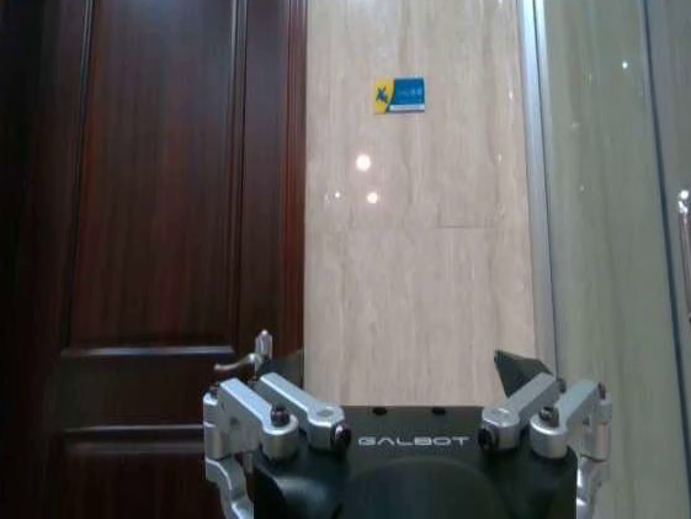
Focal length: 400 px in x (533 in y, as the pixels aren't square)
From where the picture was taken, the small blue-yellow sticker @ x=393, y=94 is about 92.0 cm away.
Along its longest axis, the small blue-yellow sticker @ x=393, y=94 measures 11.6 cm.
